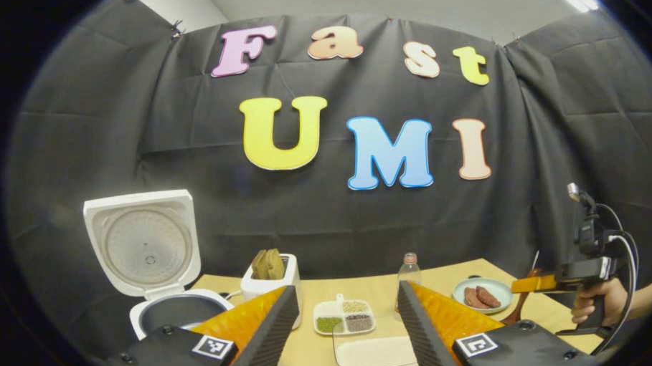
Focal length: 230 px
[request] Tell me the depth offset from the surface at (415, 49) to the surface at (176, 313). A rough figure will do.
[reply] Around -51cm, I think.
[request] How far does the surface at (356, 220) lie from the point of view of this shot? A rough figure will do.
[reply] Looks like 91cm.
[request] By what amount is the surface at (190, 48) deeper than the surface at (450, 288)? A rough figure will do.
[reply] 20cm farther.
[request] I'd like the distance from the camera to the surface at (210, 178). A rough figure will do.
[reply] Approximately 88cm.
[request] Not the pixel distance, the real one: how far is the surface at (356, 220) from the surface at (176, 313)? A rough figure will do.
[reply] It's about 75cm.
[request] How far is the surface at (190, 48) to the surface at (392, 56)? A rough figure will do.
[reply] Approximately 106cm.
